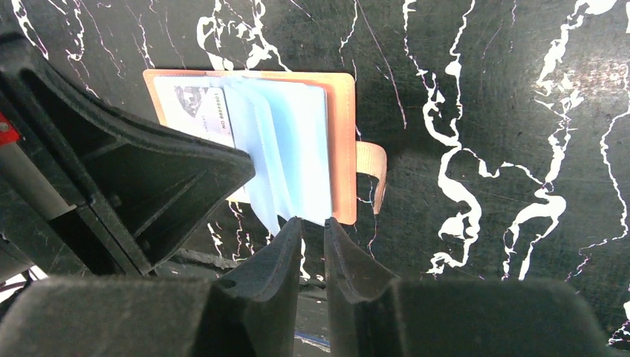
Compare the depth of the spot at pixel <171, 291> and the spot at pixel <59, 74>. Which is farther?
Answer: the spot at pixel <59, 74>
Tell me which of the spot at pixel <314, 233> and the spot at pixel <403, 134> sits nearer to the lens.
Answer: the spot at pixel <403, 134>
How far do you reckon the spot at pixel <171, 334> is from the spot at pixel <350, 90>?
Answer: 6.7 in
Find the distance between the spot at pixel <171, 334> and the camera.
Answer: 1.2 in
